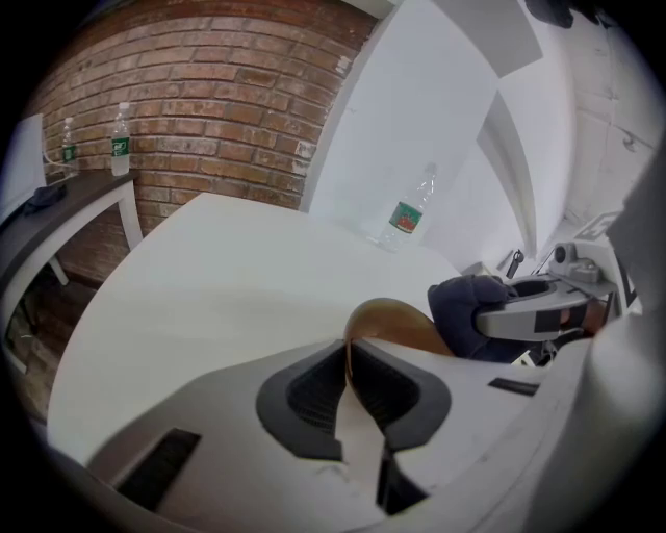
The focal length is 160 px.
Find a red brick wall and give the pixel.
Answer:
[208, 105]

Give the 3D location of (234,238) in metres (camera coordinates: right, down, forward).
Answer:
(-0.155, -0.035, 0.202)

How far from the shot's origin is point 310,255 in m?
0.245

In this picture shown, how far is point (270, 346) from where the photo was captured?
4.69 inches

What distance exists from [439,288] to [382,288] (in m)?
0.134

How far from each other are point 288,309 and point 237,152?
503 millimetres

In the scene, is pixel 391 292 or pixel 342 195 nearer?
pixel 391 292

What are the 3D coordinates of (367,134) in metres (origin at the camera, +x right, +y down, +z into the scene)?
(0.060, -0.286, 0.290)

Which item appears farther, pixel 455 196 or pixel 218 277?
pixel 455 196

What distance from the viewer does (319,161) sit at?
13.72 inches

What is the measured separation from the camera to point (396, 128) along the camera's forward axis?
289mm

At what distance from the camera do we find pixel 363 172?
1.127 ft

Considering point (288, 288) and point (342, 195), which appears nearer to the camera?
point (288, 288)

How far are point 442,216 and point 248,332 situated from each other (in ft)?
3.049

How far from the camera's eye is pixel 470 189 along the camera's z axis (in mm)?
674

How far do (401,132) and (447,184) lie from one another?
0.249 metres

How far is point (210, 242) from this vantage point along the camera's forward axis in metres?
0.176

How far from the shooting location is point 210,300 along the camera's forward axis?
12.3 cm
